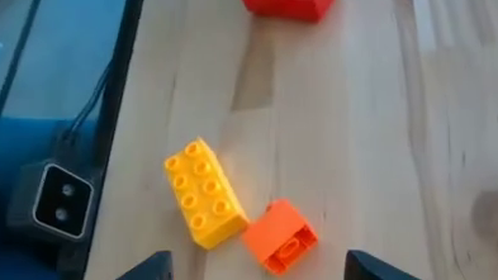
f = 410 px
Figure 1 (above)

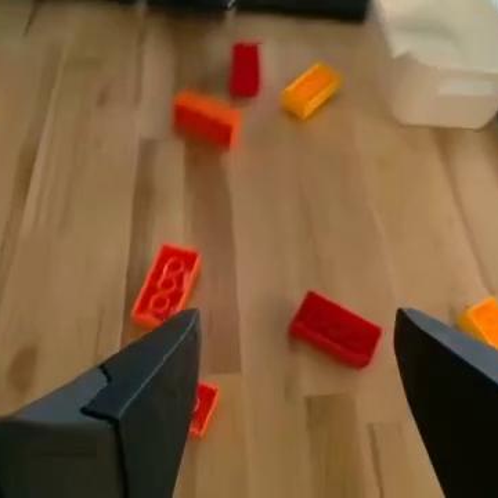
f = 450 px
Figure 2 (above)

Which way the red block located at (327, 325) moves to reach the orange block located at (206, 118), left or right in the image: left.
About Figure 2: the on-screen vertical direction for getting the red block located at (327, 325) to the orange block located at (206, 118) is up
